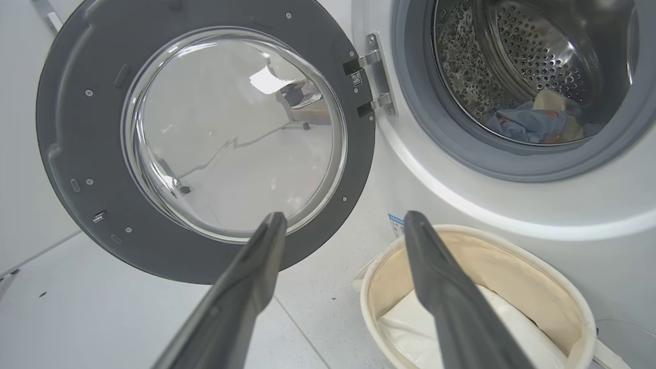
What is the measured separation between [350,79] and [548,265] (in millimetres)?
388

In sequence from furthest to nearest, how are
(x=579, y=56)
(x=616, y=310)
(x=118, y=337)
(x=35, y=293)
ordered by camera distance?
1. (x=35, y=293)
2. (x=118, y=337)
3. (x=579, y=56)
4. (x=616, y=310)

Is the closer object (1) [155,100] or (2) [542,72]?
(1) [155,100]

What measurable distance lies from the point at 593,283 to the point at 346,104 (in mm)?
416

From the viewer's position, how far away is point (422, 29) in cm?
44.1

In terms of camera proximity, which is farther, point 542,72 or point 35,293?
point 35,293

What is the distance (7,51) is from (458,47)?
1507 millimetres

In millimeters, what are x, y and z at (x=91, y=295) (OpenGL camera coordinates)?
(-812, -380, -1070)

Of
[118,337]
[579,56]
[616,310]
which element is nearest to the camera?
[616,310]

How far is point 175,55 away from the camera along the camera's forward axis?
14.65 inches

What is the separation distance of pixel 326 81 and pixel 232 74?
0.440ft

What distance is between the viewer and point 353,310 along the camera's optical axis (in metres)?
0.676

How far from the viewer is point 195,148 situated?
410 mm

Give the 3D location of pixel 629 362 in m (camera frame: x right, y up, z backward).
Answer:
(0.399, -0.238, -0.366)

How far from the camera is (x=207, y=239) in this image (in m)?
0.444

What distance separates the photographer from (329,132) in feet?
1.598

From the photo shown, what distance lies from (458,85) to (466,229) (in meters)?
0.257

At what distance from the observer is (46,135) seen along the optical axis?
0.348 meters

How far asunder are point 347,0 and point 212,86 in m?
0.248

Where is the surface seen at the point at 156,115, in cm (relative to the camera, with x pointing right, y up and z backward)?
(-21.2, 8.5, -38.1)

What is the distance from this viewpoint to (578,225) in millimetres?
351

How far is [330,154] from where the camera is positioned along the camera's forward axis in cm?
49.8

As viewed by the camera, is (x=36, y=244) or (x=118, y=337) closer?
(x=118, y=337)
